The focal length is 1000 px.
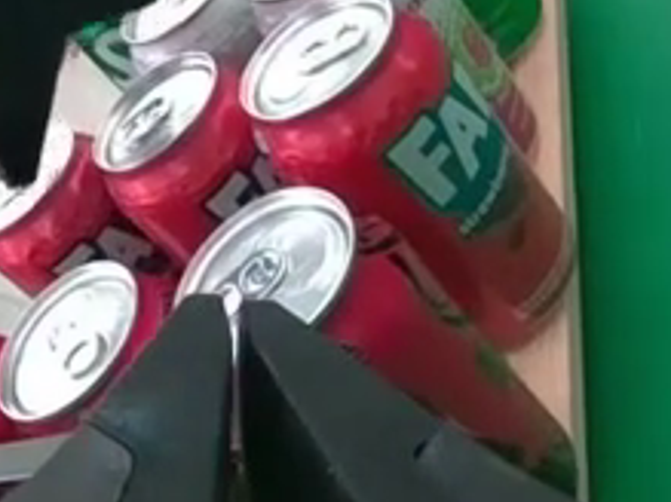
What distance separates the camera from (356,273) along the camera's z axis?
0.248m

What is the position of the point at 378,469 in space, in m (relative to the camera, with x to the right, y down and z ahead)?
(0.002, 0.015, 0.070)

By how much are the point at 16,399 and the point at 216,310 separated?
198mm

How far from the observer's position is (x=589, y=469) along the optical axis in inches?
14.62

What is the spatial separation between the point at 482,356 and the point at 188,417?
0.215 metres

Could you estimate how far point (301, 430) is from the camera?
0.257 ft

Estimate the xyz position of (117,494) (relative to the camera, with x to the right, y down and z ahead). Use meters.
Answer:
(-0.014, 0.015, 0.063)

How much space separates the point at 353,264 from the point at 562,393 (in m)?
0.122

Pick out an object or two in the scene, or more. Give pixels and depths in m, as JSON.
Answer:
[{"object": "cans", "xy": [332, 99], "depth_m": 0.287}]

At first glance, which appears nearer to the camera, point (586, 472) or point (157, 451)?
point (157, 451)

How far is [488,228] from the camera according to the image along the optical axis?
1.075ft

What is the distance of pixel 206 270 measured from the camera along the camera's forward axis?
0.271 m

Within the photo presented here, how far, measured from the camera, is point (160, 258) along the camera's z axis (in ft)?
1.241

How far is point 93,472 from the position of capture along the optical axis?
2.59 inches

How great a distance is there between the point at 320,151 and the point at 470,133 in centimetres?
4.8

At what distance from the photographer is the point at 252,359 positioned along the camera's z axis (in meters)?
0.094

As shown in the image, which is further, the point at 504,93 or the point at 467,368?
the point at 504,93

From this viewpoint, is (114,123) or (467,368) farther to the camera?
(114,123)
